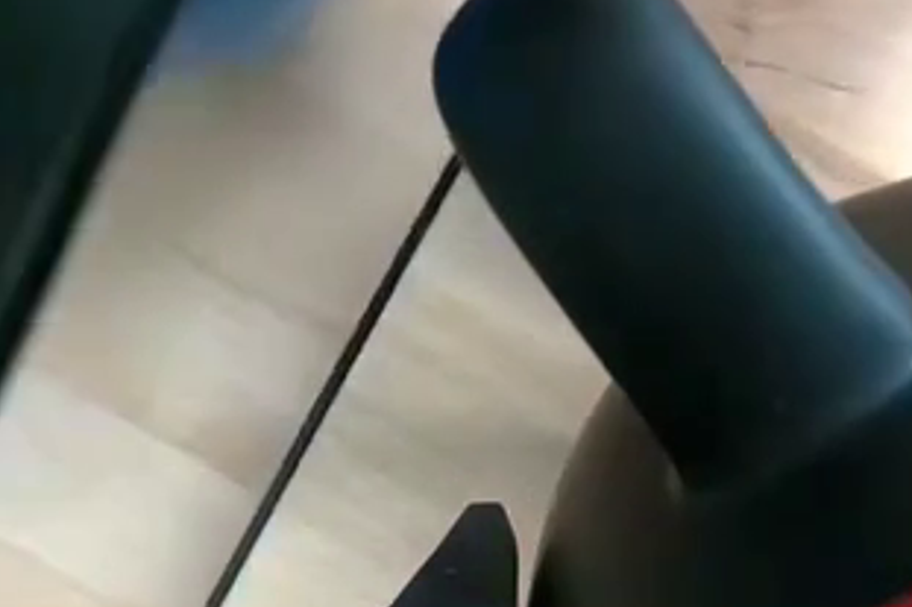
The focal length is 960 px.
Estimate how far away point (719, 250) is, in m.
0.069
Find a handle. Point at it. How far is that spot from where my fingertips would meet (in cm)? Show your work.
Where the fingertips would meet: at (550, 546), depth: about 10.9 cm
Handle: at (749, 321), depth: about 7.0 cm
Ahead = object depth - fingertip depth = 7.0 - 10.9 = -3.9 cm
Right of the fingertips: about 1.1 cm
Down from the fingertips: about -2.3 cm
Total distance = sqrt(ahead^2 + right^2 + down^2) = sqrt((-3.9)^2 + 1.1^2 + (-2.3)^2) = 4.7 cm
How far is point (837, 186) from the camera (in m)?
0.205
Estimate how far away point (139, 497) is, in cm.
23.1
